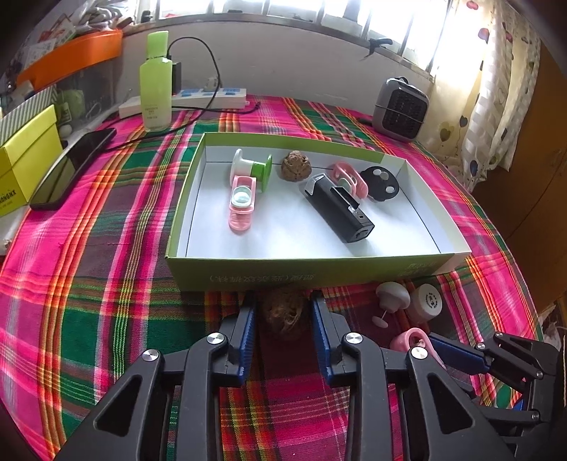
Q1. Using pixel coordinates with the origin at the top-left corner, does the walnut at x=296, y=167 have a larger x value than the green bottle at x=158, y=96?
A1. yes

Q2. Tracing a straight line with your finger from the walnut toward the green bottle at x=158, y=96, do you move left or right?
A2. left

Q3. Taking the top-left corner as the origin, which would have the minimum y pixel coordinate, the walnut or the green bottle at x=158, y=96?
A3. the green bottle

